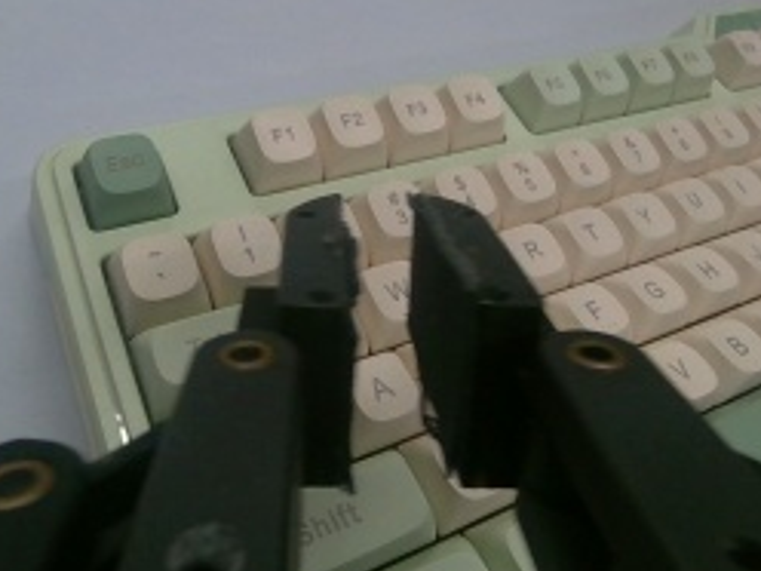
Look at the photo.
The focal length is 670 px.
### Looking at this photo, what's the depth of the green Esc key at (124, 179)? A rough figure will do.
Looks like 14 cm.

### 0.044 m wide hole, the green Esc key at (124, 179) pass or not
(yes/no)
yes

